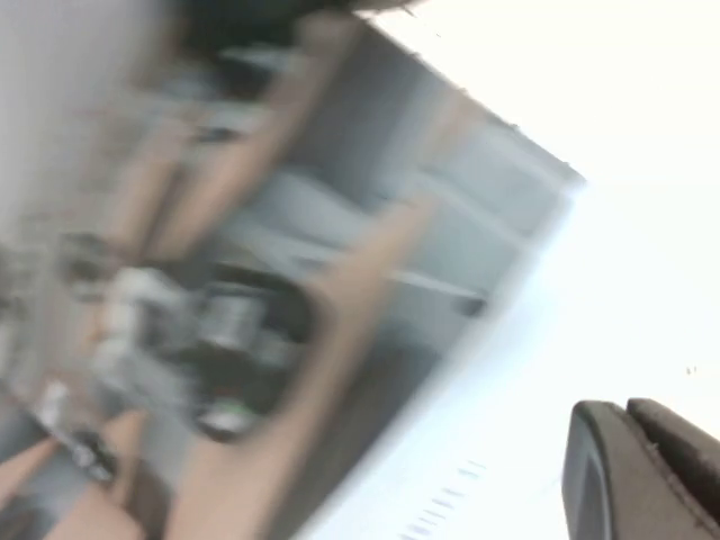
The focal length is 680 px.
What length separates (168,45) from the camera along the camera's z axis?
0.43m

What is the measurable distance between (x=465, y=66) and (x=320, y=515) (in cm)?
30.8

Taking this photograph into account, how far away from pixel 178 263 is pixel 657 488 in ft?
1.00

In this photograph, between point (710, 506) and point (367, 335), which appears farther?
point (367, 335)

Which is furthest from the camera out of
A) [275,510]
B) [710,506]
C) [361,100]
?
[361,100]

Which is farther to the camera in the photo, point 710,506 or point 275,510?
point 275,510

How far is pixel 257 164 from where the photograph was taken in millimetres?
394

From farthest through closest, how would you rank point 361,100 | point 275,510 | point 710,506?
point 361,100
point 275,510
point 710,506

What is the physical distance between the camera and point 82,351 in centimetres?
32.6

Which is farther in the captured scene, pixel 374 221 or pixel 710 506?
pixel 374 221

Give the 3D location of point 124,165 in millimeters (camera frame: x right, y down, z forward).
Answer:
(-128, -63, 378)

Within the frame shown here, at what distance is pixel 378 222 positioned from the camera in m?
0.39

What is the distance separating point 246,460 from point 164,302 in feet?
0.30

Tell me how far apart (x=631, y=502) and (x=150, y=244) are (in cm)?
31.6

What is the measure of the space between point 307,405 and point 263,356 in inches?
1.31

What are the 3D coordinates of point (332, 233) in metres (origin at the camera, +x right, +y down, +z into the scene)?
(-0.013, -0.026, 0.381)

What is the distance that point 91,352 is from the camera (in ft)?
1.07

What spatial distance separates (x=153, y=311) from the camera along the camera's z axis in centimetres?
34.2

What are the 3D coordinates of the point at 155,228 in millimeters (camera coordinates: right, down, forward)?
(-106, -27, 362)

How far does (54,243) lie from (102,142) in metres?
0.07

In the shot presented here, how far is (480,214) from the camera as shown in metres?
0.41

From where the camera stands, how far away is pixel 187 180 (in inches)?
14.90

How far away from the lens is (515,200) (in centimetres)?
42.1
